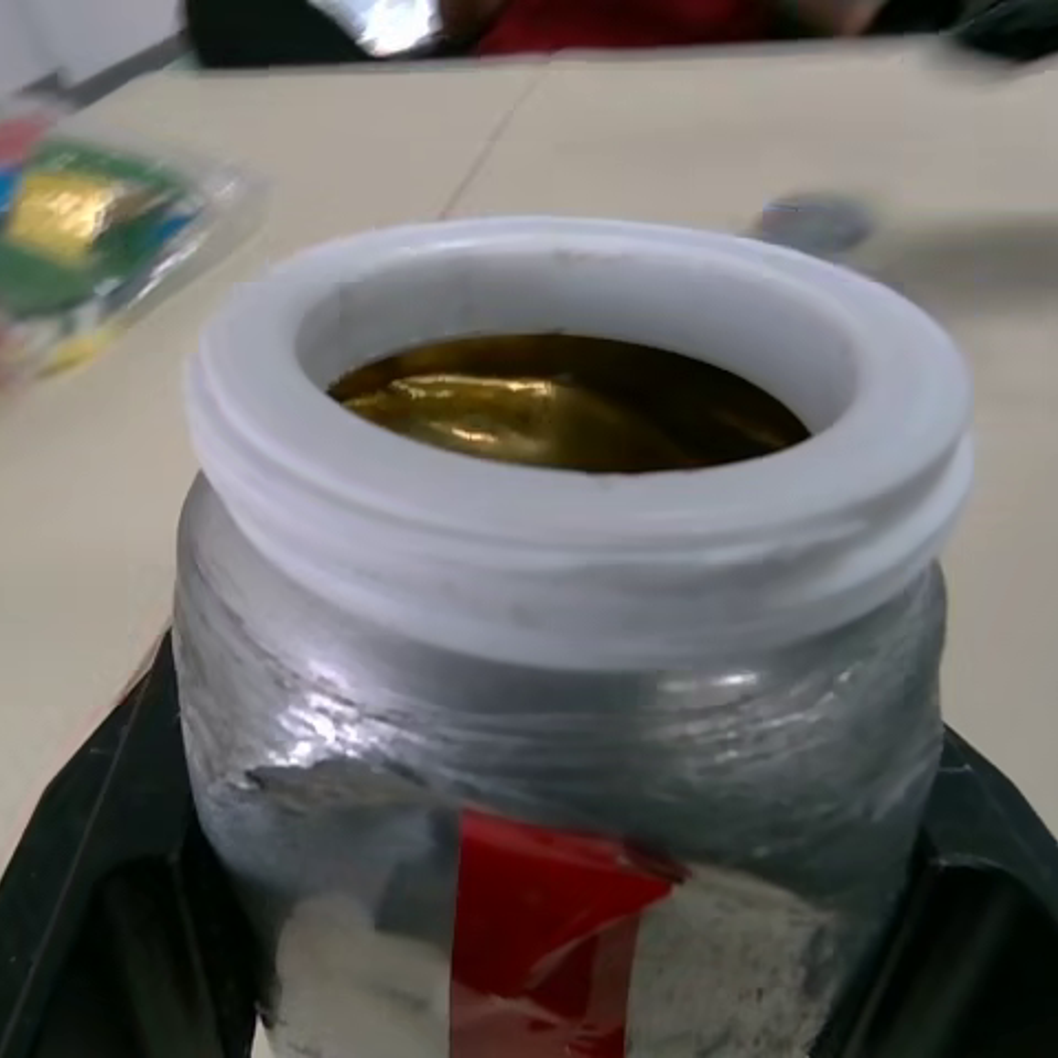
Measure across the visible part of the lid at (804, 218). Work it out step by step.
True size ≈ 5.1 cm
Edges: (764, 207), (868, 237)
Apparent size = √((868 - 764)² + (237 - 207)²) = 108 px
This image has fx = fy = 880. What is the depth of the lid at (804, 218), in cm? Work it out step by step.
Depth = focal length × true size / apparent size = 880 × 5.1 / 108 = 41.6 cm
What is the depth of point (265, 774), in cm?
5.6
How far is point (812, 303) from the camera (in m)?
0.061
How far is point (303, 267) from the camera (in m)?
0.064
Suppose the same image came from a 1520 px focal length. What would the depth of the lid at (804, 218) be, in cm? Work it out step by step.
Depth = focal length × true size / apparent size = 1520 × 5.1 / 108 = 71.8 cm
